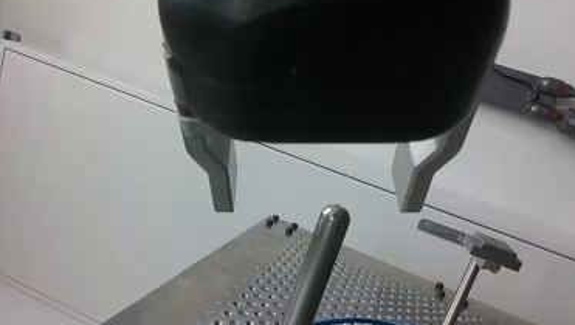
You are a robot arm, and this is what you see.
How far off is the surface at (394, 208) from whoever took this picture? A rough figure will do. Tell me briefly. 1.1 m or so.
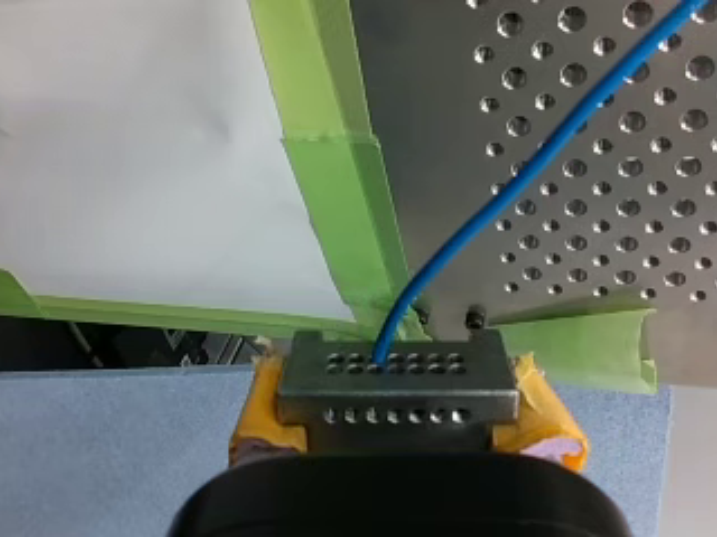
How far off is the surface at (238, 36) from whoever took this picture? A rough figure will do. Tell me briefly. 0.3 m or so.
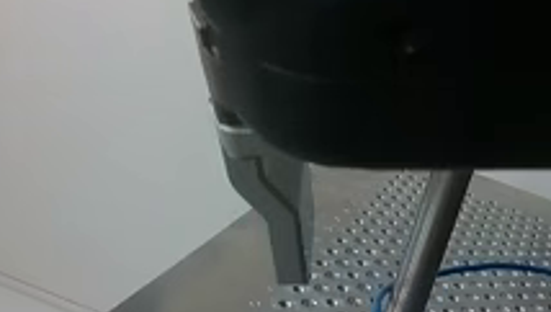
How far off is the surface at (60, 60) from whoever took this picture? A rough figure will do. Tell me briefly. 1.4 m or so.
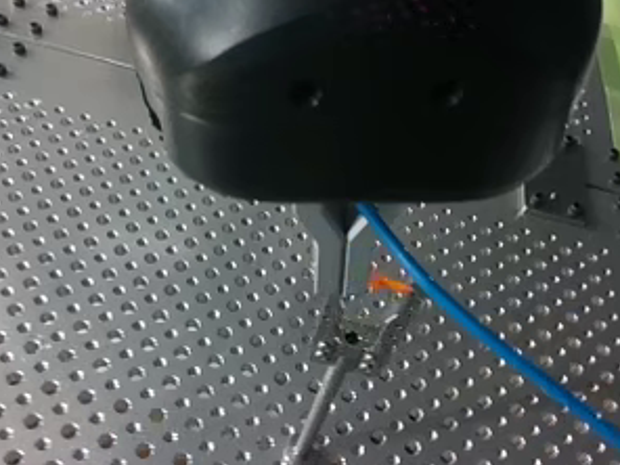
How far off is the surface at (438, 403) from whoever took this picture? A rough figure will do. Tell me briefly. 0.4 m or so.
